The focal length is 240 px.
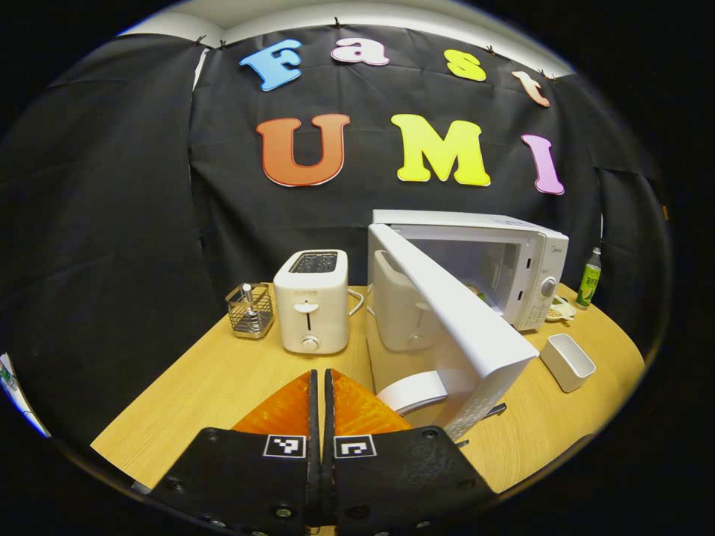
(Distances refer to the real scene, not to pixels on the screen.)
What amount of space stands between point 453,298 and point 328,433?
0.340 feet

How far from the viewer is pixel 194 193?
62.4 centimetres

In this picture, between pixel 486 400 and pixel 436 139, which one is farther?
pixel 436 139

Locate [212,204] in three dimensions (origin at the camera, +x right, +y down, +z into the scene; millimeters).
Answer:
(-476, -248, 663)

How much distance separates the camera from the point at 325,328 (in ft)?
1.217

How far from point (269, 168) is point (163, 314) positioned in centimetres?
63.3

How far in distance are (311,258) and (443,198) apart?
514 millimetres

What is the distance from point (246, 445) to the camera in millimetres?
54

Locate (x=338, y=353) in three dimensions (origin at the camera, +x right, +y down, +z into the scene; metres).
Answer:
(-0.031, 0.172, 0.398)

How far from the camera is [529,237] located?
36.3 centimetres

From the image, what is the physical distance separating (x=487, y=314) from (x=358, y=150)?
0.716 metres

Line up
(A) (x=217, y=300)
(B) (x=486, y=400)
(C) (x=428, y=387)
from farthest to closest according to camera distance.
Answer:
(A) (x=217, y=300), (C) (x=428, y=387), (B) (x=486, y=400)

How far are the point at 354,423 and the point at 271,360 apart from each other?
0.337m

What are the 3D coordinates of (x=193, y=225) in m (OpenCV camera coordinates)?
(-0.535, -0.166, 0.638)

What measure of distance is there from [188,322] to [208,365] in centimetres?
44.3

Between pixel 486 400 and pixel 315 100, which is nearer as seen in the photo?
pixel 486 400

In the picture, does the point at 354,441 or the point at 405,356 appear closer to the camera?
the point at 354,441

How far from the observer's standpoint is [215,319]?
75.0 cm

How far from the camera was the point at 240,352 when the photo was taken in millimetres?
376

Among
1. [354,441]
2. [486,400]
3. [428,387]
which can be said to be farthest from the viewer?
[428,387]

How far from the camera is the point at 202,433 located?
0.053 m

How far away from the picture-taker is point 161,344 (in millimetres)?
532

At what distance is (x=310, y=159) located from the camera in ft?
2.186
